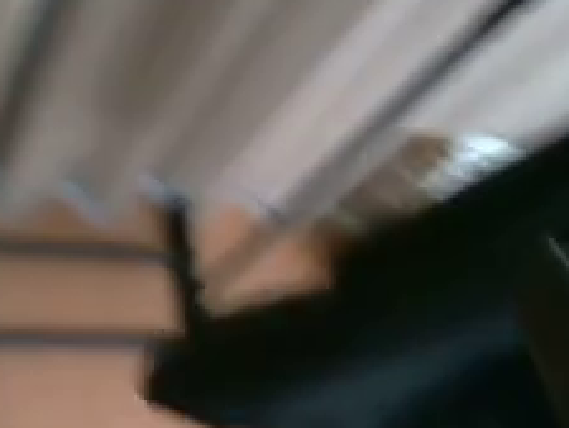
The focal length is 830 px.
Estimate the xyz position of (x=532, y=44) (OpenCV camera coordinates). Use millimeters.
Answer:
(337, -233, 1258)

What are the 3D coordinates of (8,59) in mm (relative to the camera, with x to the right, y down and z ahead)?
(-333, -187, 985)

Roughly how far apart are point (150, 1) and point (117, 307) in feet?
1.720

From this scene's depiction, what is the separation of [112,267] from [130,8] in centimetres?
50.4

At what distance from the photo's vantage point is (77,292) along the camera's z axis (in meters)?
1.310

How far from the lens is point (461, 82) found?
128.3cm

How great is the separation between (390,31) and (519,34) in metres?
0.168

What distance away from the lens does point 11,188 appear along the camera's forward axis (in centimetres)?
123.1

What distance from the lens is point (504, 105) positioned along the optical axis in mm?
1391

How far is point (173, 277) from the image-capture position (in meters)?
1.417

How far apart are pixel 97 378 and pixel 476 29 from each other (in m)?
0.748

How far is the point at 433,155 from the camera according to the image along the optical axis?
150.4 centimetres

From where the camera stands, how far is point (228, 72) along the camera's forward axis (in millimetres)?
1222

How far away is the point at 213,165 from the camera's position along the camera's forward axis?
53.79 inches

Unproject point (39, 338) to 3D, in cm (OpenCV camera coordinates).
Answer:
(-38.0, 18.9, 123.8)

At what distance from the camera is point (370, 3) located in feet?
3.479

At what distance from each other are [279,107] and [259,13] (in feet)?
0.495
